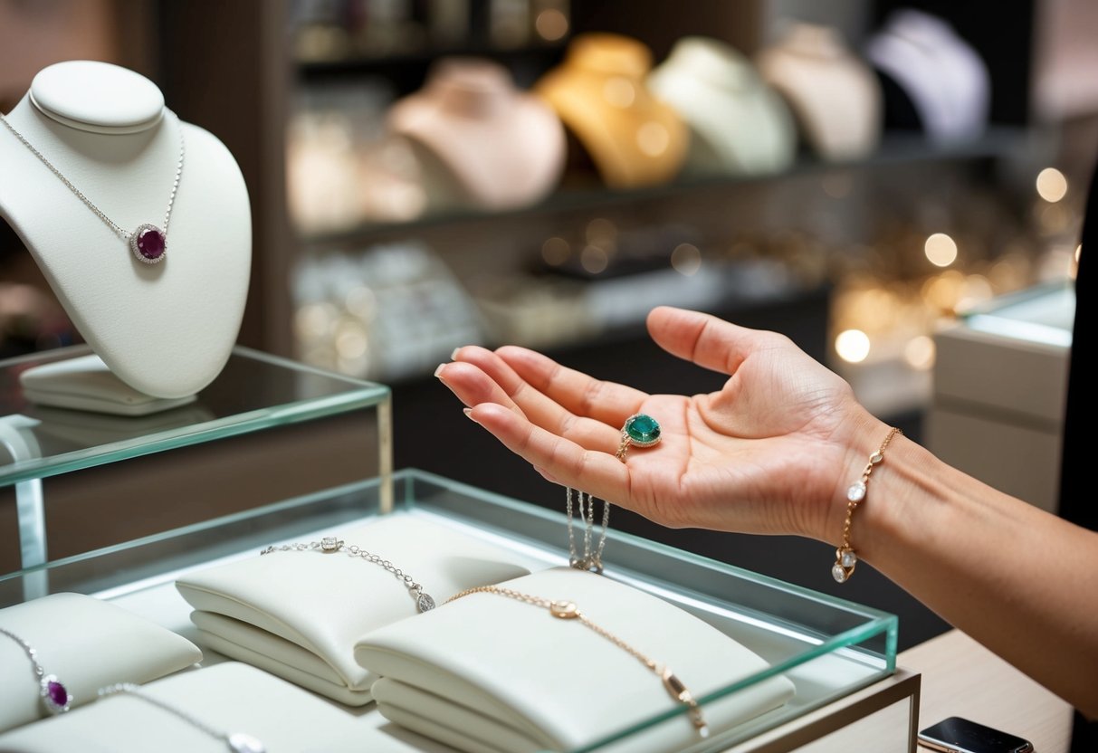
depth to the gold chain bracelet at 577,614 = 0.790 m
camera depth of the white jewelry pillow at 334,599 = 0.838 m
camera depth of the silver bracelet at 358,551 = 0.885 m
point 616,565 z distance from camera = 0.891 m
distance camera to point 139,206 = 0.962 m
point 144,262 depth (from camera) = 0.953 m
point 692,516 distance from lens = 0.861 m
